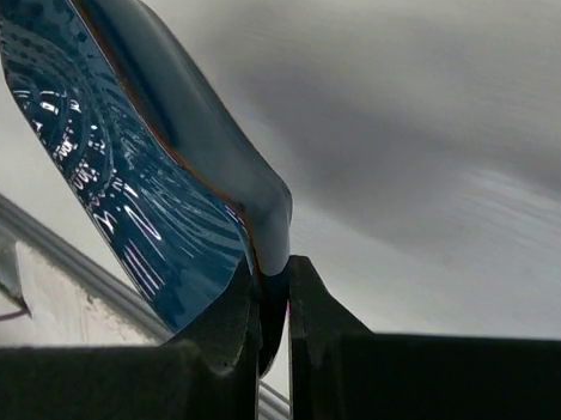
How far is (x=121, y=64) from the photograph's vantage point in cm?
12.5

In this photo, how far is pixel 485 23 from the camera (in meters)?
0.185

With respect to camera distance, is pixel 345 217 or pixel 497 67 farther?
pixel 345 217

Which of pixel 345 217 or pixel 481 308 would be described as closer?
pixel 481 308

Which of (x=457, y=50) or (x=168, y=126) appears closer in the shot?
(x=168, y=126)

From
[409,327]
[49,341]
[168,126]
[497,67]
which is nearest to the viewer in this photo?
[168,126]

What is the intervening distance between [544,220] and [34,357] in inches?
8.13

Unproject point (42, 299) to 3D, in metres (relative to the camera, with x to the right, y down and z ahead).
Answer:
(-0.272, 0.102, 0.537)

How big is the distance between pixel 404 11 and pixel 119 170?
14.1cm

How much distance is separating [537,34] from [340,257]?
14.6 cm

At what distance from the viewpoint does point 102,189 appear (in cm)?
20.5

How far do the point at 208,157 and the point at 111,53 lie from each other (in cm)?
3.9

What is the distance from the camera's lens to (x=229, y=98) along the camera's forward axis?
0.278 m

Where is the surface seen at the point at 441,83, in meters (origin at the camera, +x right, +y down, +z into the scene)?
(0.070, -0.055, 0.202)

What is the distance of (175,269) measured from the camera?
0.193 metres

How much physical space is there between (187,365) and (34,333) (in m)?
0.653

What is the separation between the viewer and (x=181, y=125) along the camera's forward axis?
127 millimetres

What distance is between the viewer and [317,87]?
0.240 metres

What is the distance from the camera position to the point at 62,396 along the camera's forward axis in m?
0.033

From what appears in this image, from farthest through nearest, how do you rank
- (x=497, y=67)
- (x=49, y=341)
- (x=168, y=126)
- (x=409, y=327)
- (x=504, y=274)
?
(x=49, y=341)
(x=409, y=327)
(x=504, y=274)
(x=497, y=67)
(x=168, y=126)

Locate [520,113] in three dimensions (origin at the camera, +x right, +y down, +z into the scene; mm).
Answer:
(97, -39, 188)

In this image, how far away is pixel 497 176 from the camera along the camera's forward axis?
20.2 cm

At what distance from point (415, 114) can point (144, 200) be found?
0.126m
